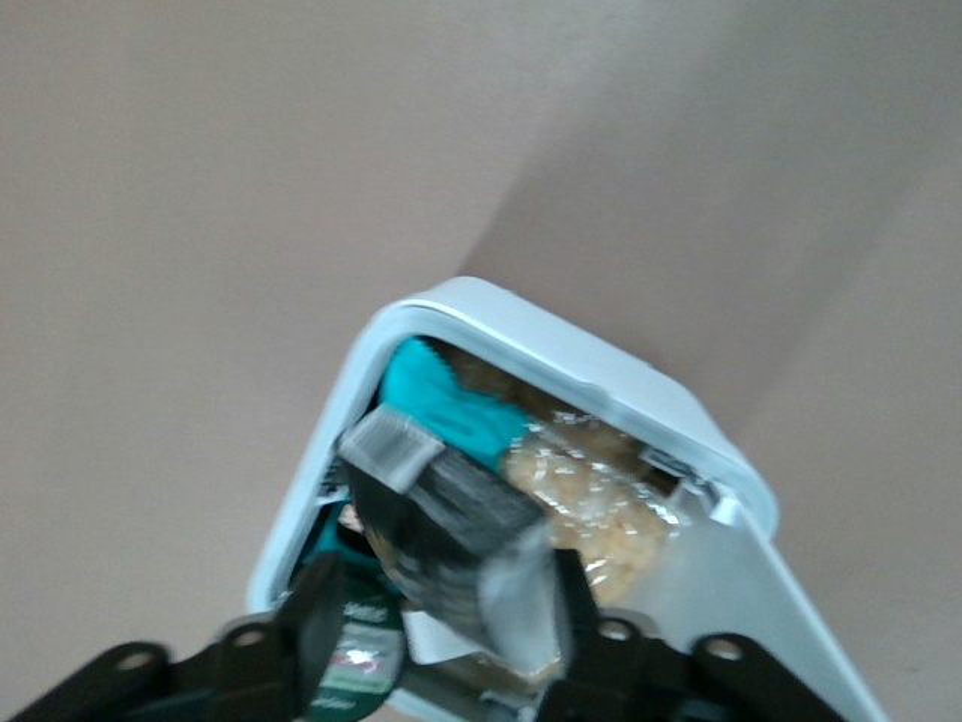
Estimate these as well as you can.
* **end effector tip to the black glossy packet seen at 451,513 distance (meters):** 0.022
